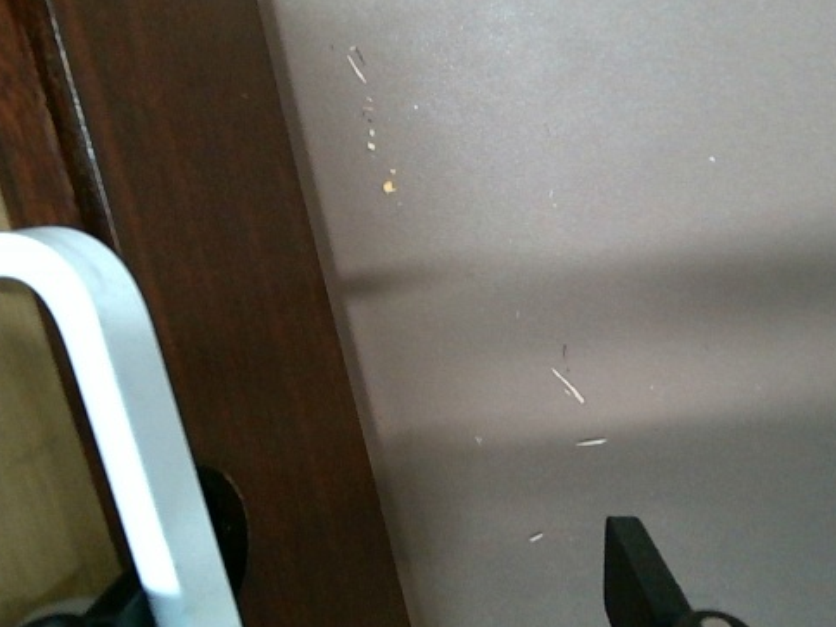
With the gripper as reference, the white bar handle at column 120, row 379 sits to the left.
